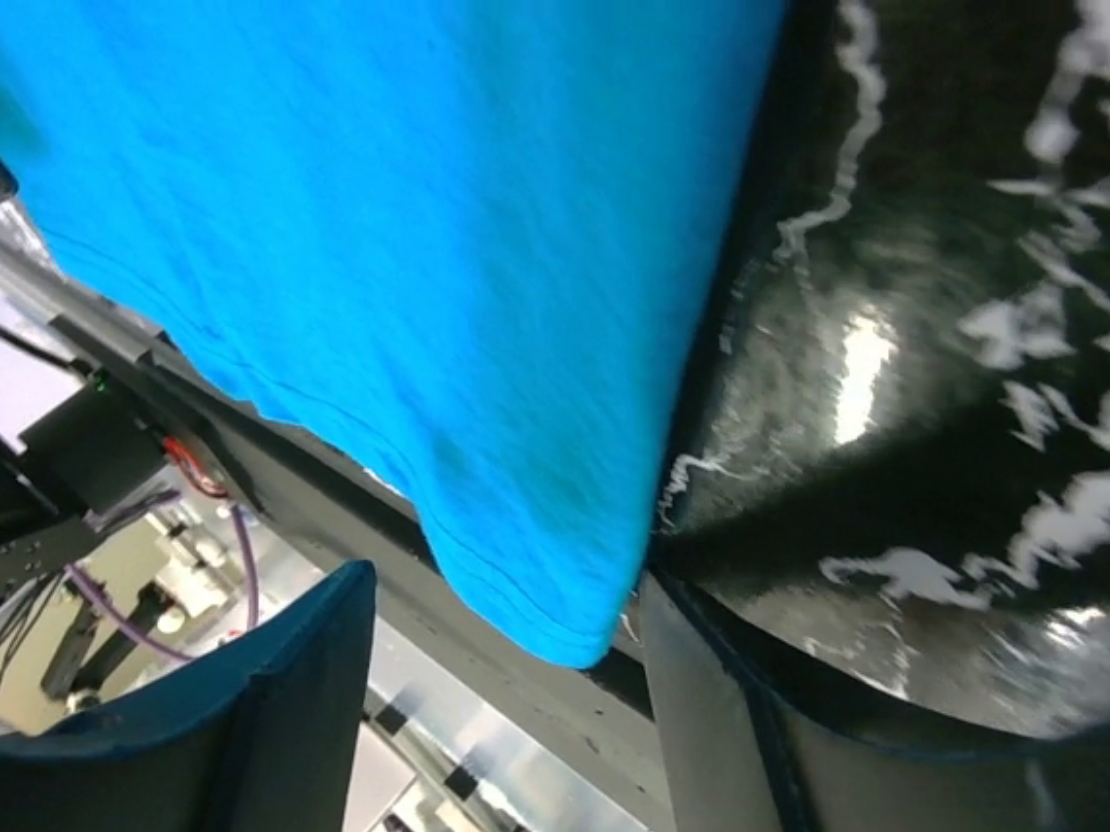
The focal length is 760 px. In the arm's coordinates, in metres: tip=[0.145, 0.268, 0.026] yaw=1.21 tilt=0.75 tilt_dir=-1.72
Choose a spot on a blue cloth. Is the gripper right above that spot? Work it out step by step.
Blue cloth: at (422, 228)
Spot straight below the gripper: (536, 543)
Gap right in the picture ≈ -0.028 m
Gap up in the picture ≈ 0.060 m
Picture right, in the arm's axes = (cos(yaw), sin(yaw)) = (cos(1.21), sin(1.21)) = (0.353, 0.936)
Picture up, in the arm's axes = (-sin(yaw), cos(yaw)) = (-0.936, 0.353)
Move = gap right * picture right + gap up * picture up = -0.028 * (0.353, 0.936) + 0.060 * (-0.936, 0.353) = (-0.066, -0.005) m
Goal = tip + move = (0.145, 0.268) + (-0.066, -0.005) = (0.079, 0.263) m
Length of the move = sqrt((-0.066)^2 + (-0.005)^2) = 0.066 m
Lined up (within 0.02 m)? 0.066 >= 0.02, so no
